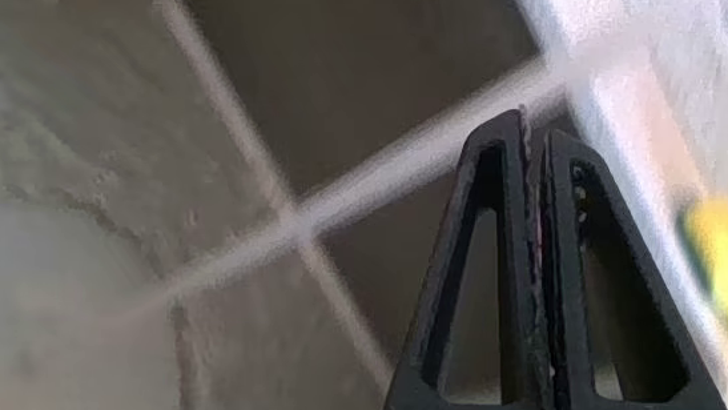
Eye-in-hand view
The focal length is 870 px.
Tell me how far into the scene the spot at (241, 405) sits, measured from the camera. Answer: 48.8 cm
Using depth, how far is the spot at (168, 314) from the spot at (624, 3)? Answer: 32.4 cm
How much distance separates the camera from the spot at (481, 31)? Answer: 45.4 cm
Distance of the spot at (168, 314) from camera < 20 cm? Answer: no
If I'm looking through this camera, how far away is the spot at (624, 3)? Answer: 51.4 cm
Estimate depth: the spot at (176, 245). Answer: 49.3 cm
